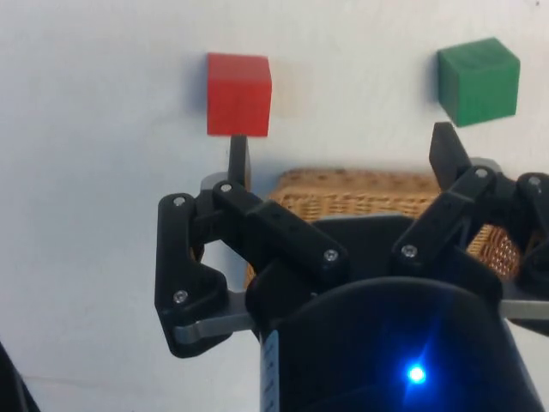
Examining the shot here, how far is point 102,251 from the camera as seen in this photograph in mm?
555

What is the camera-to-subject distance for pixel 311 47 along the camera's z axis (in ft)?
1.429

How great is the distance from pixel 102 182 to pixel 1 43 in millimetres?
145

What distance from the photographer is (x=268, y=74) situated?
412 millimetres

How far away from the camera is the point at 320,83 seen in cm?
45.6

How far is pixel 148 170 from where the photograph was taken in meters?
0.496

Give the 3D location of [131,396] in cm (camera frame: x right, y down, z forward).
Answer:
(-19.9, 25.0, 72.4)

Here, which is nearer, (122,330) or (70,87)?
(70,87)

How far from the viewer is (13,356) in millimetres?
649

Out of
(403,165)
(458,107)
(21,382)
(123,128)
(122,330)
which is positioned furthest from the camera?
(21,382)

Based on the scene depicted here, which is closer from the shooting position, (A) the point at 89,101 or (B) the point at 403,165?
(A) the point at 89,101

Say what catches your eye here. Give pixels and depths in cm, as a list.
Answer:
- green cube (479, 80): 41.1 cm
- red cube (240, 94): 40.2 cm

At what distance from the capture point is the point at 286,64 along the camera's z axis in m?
0.443

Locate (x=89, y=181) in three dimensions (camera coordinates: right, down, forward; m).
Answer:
(-0.177, -0.032, 0.498)

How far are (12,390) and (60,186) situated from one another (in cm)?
34.1

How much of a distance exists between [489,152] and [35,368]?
59.4 cm

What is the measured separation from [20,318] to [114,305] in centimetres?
10.9

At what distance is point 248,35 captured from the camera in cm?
42.4
